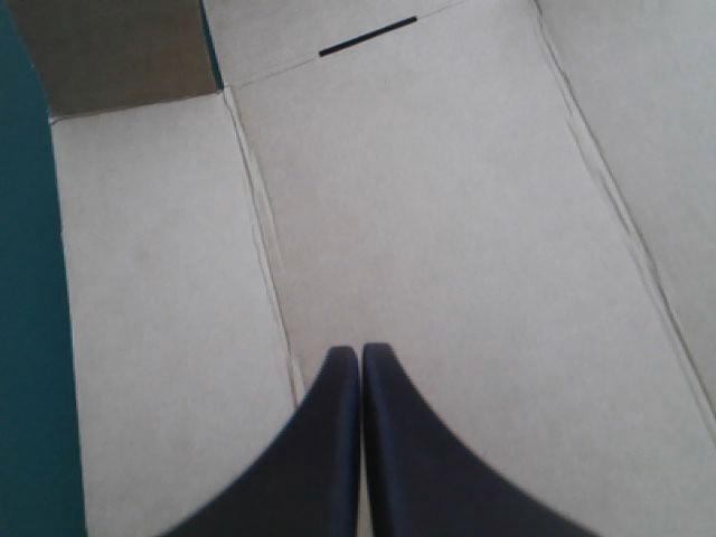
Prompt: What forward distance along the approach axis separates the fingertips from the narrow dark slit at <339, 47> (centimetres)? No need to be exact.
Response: 24 centimetres more.

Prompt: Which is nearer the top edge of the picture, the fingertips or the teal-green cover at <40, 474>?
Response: The fingertips are closer to the top edge than the teal-green cover at <40, 474>.

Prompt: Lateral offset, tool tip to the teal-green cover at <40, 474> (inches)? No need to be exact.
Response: That's 6 inches left.

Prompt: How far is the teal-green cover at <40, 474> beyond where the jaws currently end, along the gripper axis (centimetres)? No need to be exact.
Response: About 11 centimetres.

